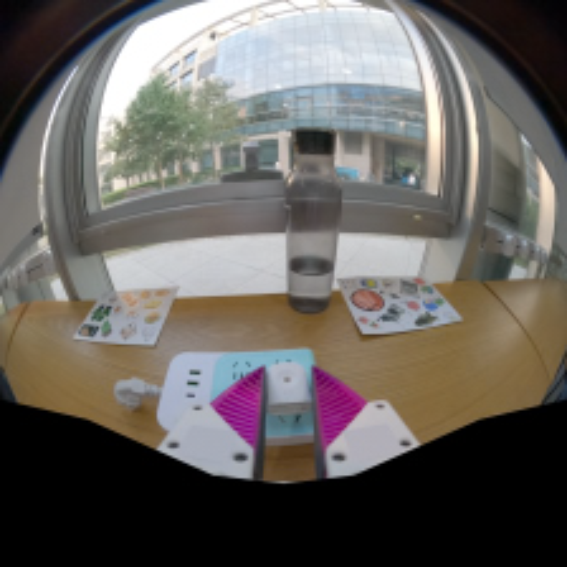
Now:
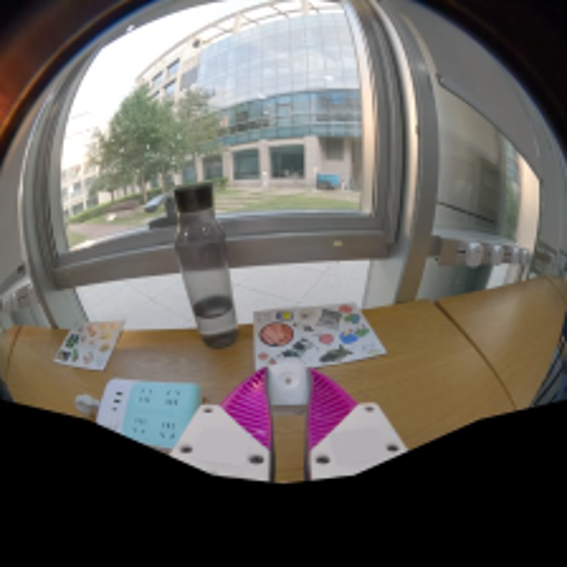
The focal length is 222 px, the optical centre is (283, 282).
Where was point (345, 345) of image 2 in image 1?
[430, 312]
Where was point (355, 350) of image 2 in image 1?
[439, 316]
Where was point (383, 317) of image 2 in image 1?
[450, 291]
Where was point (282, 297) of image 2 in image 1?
hidden
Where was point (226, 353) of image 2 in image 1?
[321, 318]
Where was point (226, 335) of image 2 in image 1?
[323, 298]
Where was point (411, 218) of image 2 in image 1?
[472, 203]
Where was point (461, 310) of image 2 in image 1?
[503, 292]
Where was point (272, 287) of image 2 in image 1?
hidden
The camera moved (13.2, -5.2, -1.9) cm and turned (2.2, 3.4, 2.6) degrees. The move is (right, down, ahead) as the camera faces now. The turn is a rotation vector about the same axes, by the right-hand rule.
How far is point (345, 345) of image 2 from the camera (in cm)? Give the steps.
Match in image 1: (430, 312)
Lens distortion: too large to triangulate
Estimated depth ~ 34.5 cm
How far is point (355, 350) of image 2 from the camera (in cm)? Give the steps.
Match in image 1: (439, 316)
Lens distortion: too large to triangulate
Estimated depth ~ 33.4 cm
